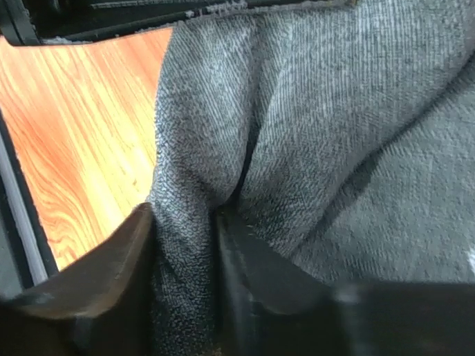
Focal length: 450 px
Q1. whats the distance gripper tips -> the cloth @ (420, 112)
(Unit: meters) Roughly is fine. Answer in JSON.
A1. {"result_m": 0.08}

